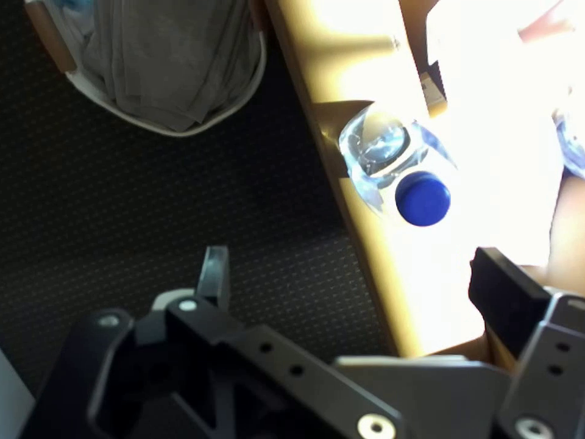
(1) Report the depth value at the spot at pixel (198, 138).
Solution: Close to 92.9 centimeters.
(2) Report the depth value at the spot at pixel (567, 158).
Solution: Close to 57.5 centimeters.
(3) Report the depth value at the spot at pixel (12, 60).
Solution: Close to 87.3 centimeters.
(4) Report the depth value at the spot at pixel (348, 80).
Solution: Close to 40.2 centimeters.
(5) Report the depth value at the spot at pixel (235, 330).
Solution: Close to 10.2 centimeters.
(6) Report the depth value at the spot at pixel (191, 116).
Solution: Close to 77.8 centimeters.
